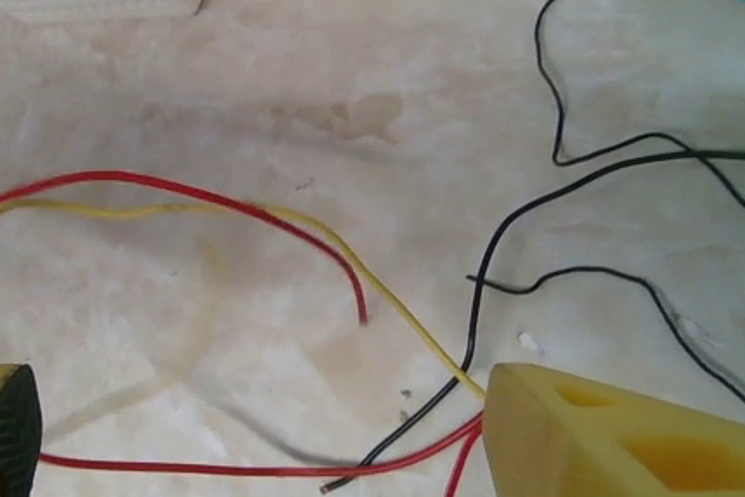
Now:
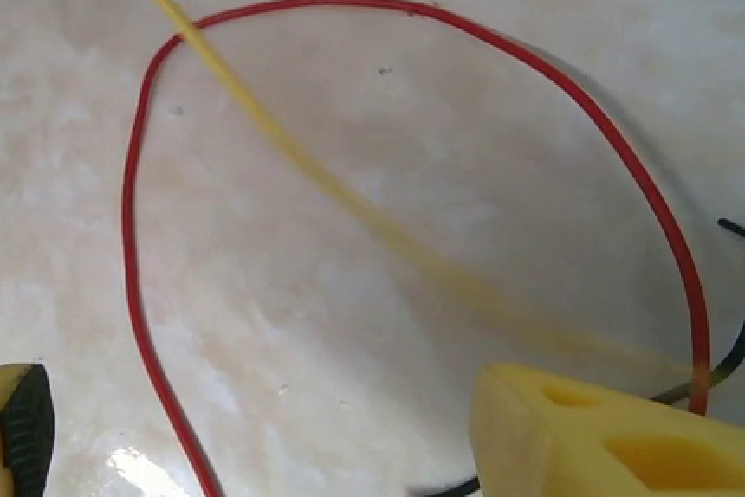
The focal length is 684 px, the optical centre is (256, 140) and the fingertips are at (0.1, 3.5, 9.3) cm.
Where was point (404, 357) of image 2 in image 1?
[314, 397]
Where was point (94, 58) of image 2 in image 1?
[123, 250]
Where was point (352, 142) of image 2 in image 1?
[273, 272]
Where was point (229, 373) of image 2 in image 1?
[219, 430]
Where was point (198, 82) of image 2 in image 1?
[185, 255]
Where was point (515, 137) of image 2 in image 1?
[360, 250]
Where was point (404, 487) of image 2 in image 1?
[321, 479]
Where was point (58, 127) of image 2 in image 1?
[105, 296]
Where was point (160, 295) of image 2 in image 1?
[174, 392]
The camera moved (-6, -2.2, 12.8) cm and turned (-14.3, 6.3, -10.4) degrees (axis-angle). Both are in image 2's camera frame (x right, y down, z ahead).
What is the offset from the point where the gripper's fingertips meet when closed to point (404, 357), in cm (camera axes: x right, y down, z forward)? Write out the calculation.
Same point in image 1: (314, 397)
Lens distortion: small
With the camera's turn undone = (314, 397) rotated by (14.3, -6.3, 10.4) degrees = (208, 215)
Disparity in x = 208 − 404 = -196 px
Pixels from centre = 208 − 256 = -48 px
Depth = (focal length × move right − pixels from centre × move ahead) / disparity = (684 × (-6) − (-48) × 12.8) / (-196) = (-4104 − (-614.4)) / (-196) = -3489.6 / (-196) = 17.8 cm
Right of the camera = (x − centre x) × depth / focal length = (404 − 256) × 17.8 / 684 = 3.9 cm
Down from the camera = (y − centre y) × depth / focal length = (357 − 140) × 17.8 / 684 = 5.6 cm
Offset = (right, down, depth) − fingertips = (3.9, 5.6, 17.8) − (0.1, 3.5, 9.3) = (3.8, 2.1, 8.5) cm
Between the fingers? no
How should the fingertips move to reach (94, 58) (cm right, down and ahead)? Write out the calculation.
Same point in image 1: (123, 250)
Lens distortion: small
With the camera's turn undone = (123, 250) rotated by (14.3, -6.3, 10.4) degrees = (41, 46)
Disparity in x = 41 − 94 = -53 px
Pixels from centre = 41 − 256 = -215 px
Depth = (focal length × move right − pixels from centre × move ahead) / disparity = (684 × (-6) − (-215) × 12.8) / (-53) = (-4104 − (-2752)) / (-53) = -1352 / (-53) = 25.5 cm
Right of the camera = (x − centre x) × depth / focal length = (94 − 256) × 25.5 / 684 = -6.0 cm
Down from the camera = (y − centre y) × depth / focal length = (58 − 140) × 25.5 / 684 = -3.1 cm
Offset = (right, down, depth) − fingertips = (-6.0, -3.1, 25.5) − (0.1, 3.5, 9.3) = (-6.1, -6.6, 16.2) cm
Between the fingers? no
